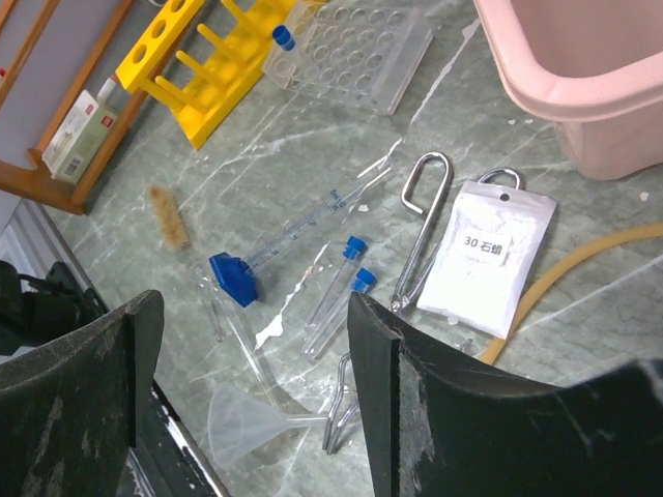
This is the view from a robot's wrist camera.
After trading the spots of the white packet @ [500, 214] and the blue cap @ [235, 279], which way would the blue cap @ [235, 279] have moved in the picture, right or left? -> right
Were the white packet @ [500, 214] exchanged with an item placed at the very middle of the picture, in which direction, left or right, would the white packet @ [500, 214] be carried? -> left
